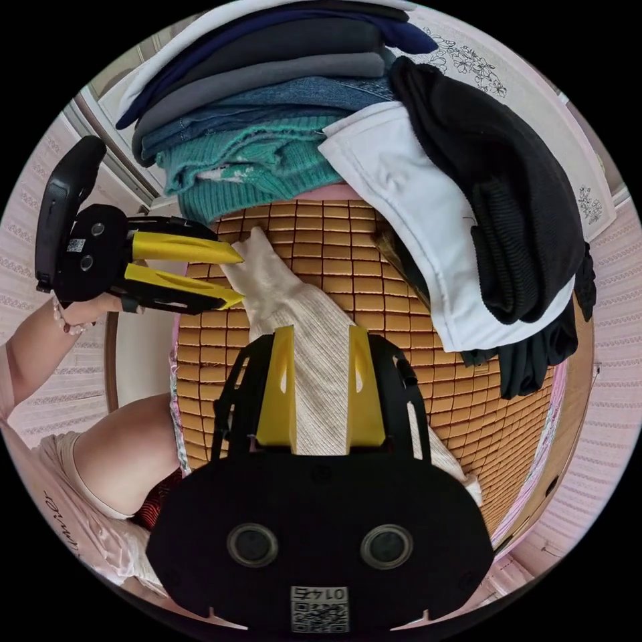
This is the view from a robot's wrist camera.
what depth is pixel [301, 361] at Its depth is about 20.5 centimeters.
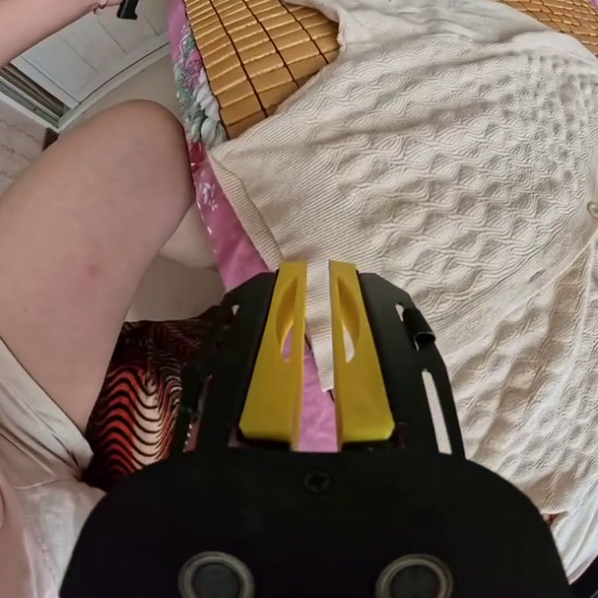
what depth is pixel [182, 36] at Its depth is about 23.9 centimeters.
